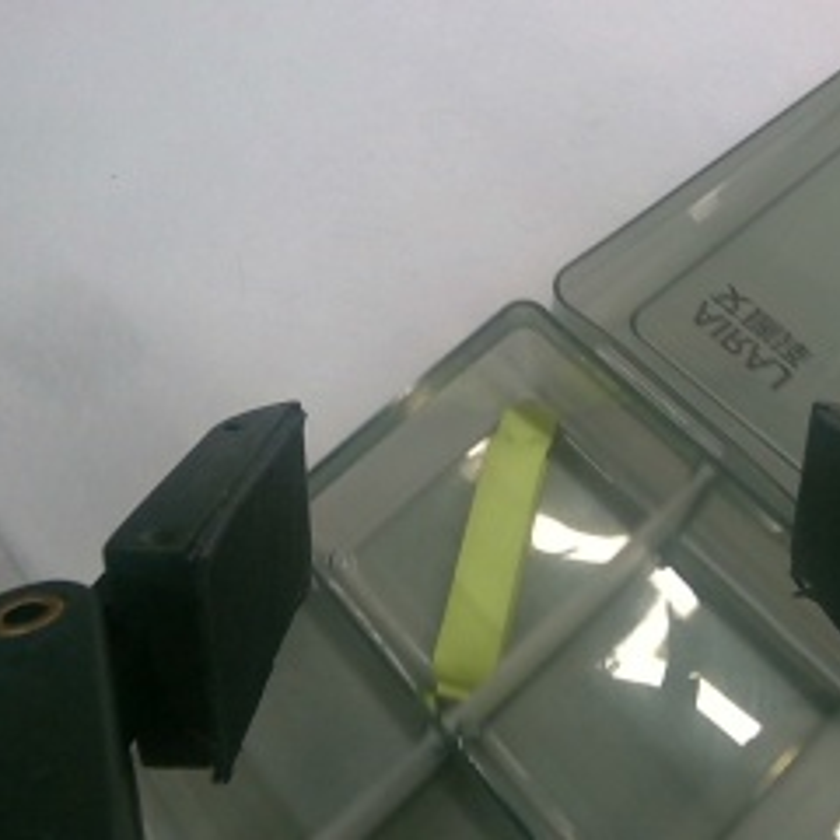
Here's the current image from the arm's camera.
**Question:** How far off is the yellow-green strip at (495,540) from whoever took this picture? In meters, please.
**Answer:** 0.160 meters.

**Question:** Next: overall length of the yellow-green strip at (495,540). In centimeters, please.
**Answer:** 6.8 centimeters.

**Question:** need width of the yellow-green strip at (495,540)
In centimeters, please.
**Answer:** 1.4 centimeters.

